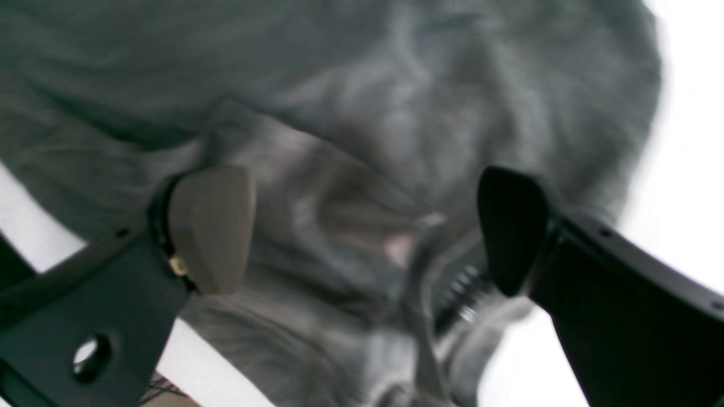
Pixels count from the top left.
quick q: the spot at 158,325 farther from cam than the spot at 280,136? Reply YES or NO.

NO

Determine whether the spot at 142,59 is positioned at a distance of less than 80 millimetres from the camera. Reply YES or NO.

NO

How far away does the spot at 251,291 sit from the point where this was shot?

approximately 193 millimetres

